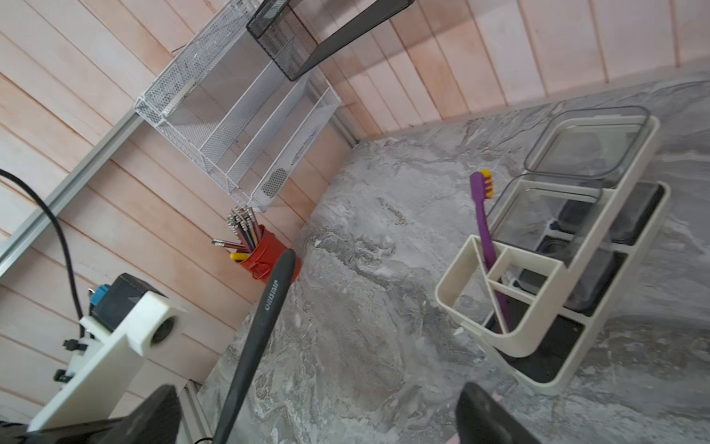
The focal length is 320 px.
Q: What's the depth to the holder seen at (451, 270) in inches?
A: roughly 12.6 in
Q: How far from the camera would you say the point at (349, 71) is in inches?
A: roughly 31.8 in
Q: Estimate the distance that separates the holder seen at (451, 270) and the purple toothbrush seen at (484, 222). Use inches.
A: roughly 2.1 in
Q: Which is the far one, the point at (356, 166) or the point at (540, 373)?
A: the point at (356, 166)
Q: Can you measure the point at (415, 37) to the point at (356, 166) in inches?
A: roughly 12.1 in
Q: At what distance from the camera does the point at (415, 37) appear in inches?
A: roughly 25.0 in
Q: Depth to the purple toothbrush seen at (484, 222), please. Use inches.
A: roughly 11.8 in
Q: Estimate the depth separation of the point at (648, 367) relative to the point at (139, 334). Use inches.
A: roughly 4.6 in
